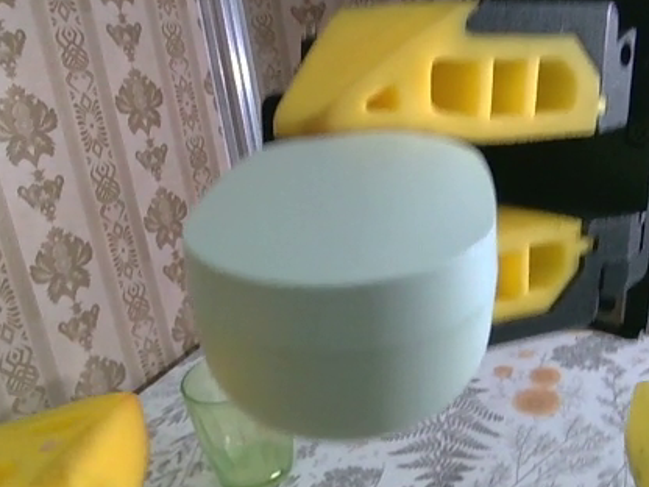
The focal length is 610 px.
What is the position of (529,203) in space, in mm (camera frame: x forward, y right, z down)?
(158, 55, -11)

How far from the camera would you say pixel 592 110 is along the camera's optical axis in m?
0.119

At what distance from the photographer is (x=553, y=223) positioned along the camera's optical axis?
0.126 m

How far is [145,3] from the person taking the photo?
678mm

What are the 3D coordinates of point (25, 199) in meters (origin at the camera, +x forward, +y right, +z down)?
(0.571, -0.271, -0.042)

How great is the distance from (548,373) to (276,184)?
0.550 meters

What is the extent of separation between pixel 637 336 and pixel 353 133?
0.110m

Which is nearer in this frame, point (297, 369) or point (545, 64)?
point (297, 369)

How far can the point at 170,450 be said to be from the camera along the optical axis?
567 millimetres

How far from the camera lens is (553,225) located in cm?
12.6

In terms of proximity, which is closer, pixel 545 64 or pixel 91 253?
pixel 545 64

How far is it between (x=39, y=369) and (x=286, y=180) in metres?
0.581

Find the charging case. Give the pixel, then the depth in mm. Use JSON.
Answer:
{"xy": [345, 281], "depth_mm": 65}

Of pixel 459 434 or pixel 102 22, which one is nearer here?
pixel 459 434

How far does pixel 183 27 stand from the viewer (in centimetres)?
73.0

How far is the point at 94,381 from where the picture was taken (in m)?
0.643

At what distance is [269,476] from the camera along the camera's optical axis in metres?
0.490

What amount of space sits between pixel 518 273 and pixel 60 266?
56.4 cm
